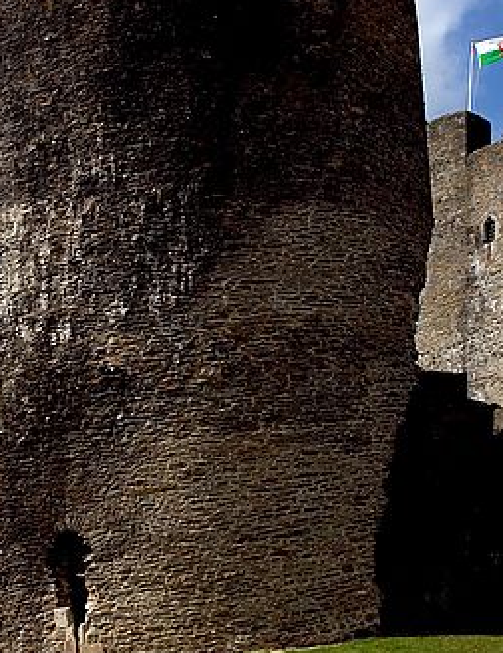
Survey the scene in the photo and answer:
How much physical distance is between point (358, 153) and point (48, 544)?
6.61 meters

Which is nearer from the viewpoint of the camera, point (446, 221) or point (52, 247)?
point (52, 247)

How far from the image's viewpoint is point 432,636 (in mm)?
16623

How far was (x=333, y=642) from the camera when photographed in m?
16.2

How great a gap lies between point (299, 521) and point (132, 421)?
95.7 inches

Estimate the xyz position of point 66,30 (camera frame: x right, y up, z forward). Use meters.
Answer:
(-2.46, 3.94, 17.08)

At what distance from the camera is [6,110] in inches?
683

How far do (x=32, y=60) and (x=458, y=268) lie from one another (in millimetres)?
18660

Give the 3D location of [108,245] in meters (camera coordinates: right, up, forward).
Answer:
(-1.83, 1.04, 16.52)

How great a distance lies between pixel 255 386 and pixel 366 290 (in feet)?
7.03

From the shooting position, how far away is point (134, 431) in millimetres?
16248

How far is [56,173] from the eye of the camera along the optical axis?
1686 cm

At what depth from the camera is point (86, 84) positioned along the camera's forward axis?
55.3ft

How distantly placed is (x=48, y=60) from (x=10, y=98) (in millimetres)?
739

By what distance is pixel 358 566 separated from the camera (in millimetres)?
16495

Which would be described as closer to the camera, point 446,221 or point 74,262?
point 74,262

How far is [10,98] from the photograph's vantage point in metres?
17.3

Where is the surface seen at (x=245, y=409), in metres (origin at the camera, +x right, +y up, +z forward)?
(-0.07, -1.04, 16.20)

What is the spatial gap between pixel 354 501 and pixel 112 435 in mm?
3204

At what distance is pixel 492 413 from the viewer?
781 inches
